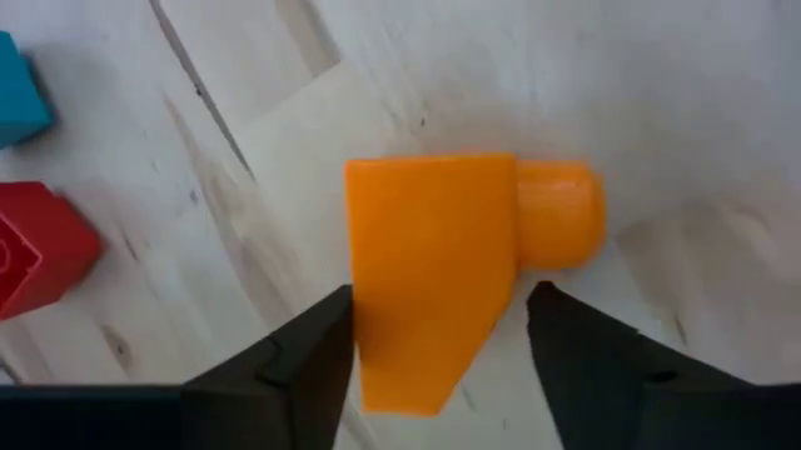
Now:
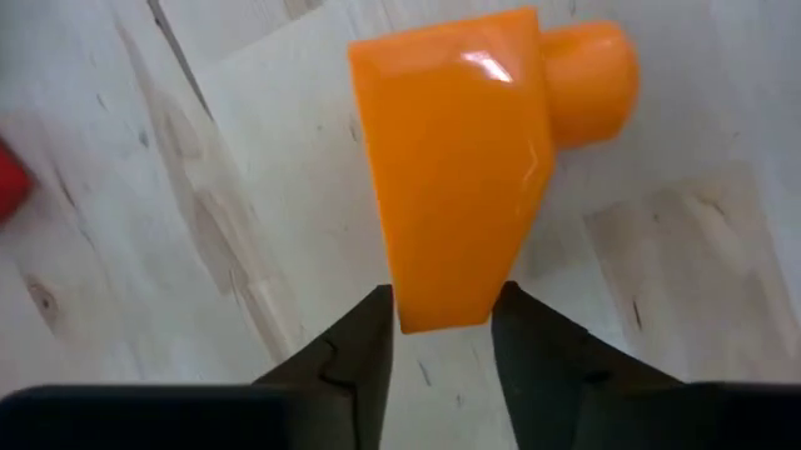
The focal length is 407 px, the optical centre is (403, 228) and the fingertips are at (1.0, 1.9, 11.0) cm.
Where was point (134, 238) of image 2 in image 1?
[190, 286]
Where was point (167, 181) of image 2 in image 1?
[216, 233]
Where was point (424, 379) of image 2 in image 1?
[467, 403]
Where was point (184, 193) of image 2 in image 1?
[232, 243]
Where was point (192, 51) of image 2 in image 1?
[231, 120]
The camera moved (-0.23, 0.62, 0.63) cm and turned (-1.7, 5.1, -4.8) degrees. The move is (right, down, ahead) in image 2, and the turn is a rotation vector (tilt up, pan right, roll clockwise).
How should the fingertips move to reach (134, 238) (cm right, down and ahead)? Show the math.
Match in image 1: (190, 286)
Lens distortion: small
Without the rotation = (190, 286) rotated by (1.7, -5.1, 4.8) degrees = (138, 256)
Shift in y = 256 − 238 = 18 px
Pixels from centre = 256 − 228 = 28 px
Depth = (focal length × move down − pixels from centre × move ahead) ÷ shift = (407 × 0.62 − 28 × 0.63) ÷ 18 = (252.34 − 17.64) ÷ 18 = 234.7 ÷ 18 = 13.0 cm
Right of the camera = (x − centre x) × depth ÷ focal length = (134 − 403) × 13.0 ÷ 407 = -8.6 cm
Down from the camera = (y − centre y) × depth ÷ focal length = (238 − 228) × 13.0 ÷ 407 = 0.3 cm
From the fingertips = (right, down, depth) − fingertips = (-8.6, 0.3, 13.0) − (1.0, 1.9, 11.0) = (-9.6, -1.6, 2.0) cm
Between the fingers? no
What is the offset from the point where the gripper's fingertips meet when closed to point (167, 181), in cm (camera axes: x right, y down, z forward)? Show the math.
Match in image 1: (216, 233)
Lens distortion: small
Without the rotation = (216, 233) rotated by (1.7, -5.1, 4.8) degrees = (171, 203)
Shift in y = 203 − 181 = 22 px
Pixels from centre = 203 − 228 = -25 px
Depth = (focal length × move down − pixels from centre × move ahead) ÷ shift = (407 × 0.62 − (-25) × 0.63) ÷ 22 = (252.34 − (-15.75)) ÷ 22 = 268.09 ÷ 22 = 12.2 cm
Right of the camera = (x − centre x) × depth ÷ focal length = (167 − 403) × 12.2 ÷ 407 = -7.1 cm
Down from the camera = (y − centre y) × depth ÷ focal length = (181 − 228) × 12.2 ÷ 407 = -1.4 cm
From the fingertips = (right, down, depth) − fingertips = (-7.1, -1.4, 12.2) − (1.0, 1.9, 11.0) = (-8.1, -3.3, 1.2) cm
Between the fingers? no
